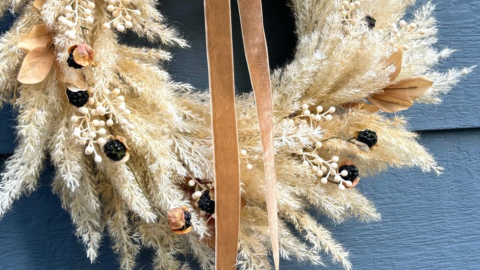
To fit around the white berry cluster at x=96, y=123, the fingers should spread 1.7 inches.
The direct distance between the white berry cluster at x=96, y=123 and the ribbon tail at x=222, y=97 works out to 4.0 inches.
